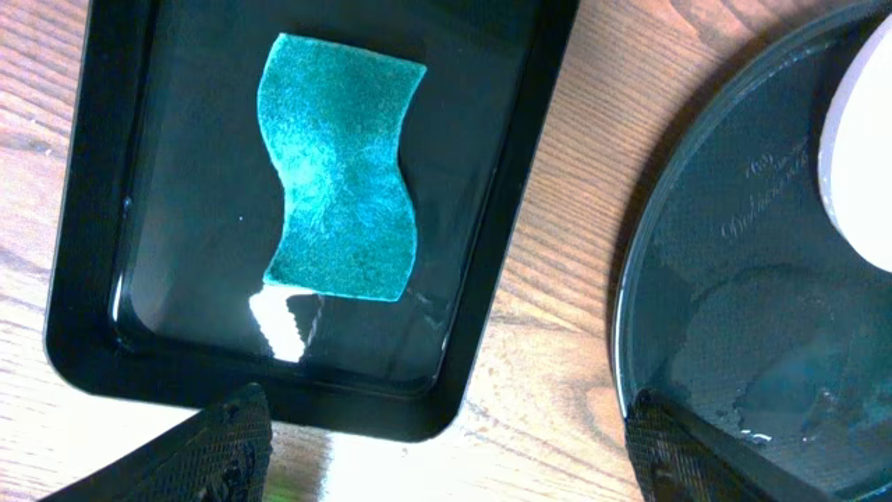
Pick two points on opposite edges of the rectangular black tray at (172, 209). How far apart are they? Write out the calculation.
True span ≈ 18.9 cm
Edge pixels: (70, 161), (512, 223)
Apparent span = sqrt((512 - 70)^2 + (223 - 161)^2) = 446 px
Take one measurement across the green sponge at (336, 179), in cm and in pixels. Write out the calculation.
True span ≈ 11.2 cm
Edge pixels: (330, 294), (343, 47)
Apparent span = sqrt((343 - 330)^2 + (294 - 47)^2) = 247 px
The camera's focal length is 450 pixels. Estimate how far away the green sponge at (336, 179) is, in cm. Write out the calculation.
Depth = focal length * true span / apparent span = 450 * 11.2 / 247 = 20.4 cm
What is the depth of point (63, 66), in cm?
20.6
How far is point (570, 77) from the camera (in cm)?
24.6
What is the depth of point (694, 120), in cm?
24.3
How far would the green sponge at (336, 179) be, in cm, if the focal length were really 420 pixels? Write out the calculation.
Depth = focal length * true span / apparent span = 420 * 11.2 / 247 = 19.0 cm
